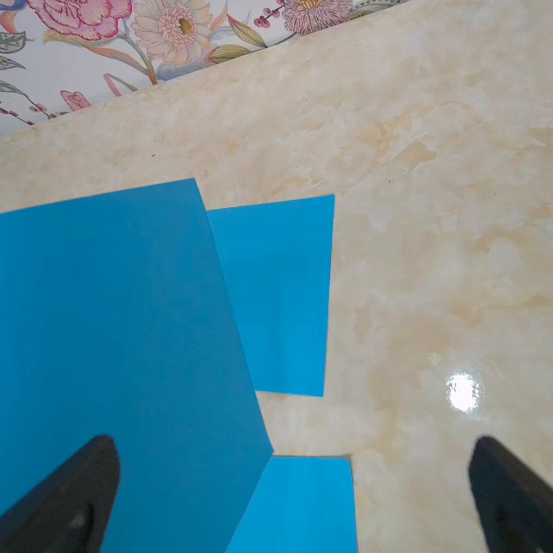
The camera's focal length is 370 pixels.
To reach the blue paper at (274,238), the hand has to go left.
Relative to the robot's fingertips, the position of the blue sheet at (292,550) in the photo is lower.
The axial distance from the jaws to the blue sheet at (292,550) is 10.0 centimetres.
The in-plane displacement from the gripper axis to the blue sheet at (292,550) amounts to 0.3 centimetres left and 23.4 centimetres down.
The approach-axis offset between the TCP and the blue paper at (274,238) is 31.0 centimetres.
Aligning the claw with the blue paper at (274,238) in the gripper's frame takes 2.6 centimetres left and 7.6 centimetres down.
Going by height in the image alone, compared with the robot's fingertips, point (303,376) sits higher.
